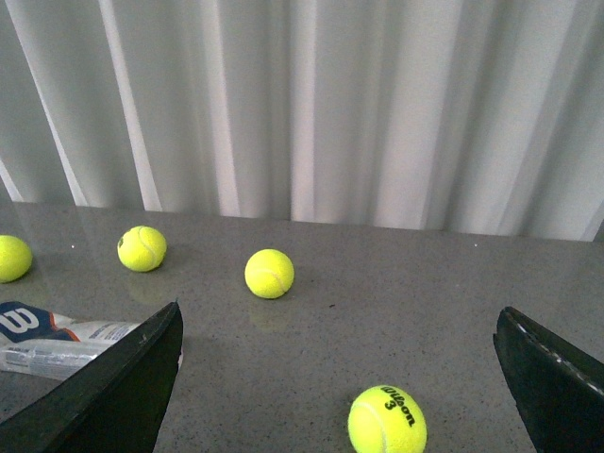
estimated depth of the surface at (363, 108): 625 mm
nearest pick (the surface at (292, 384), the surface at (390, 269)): the surface at (292, 384)
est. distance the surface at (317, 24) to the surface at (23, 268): 554 mm
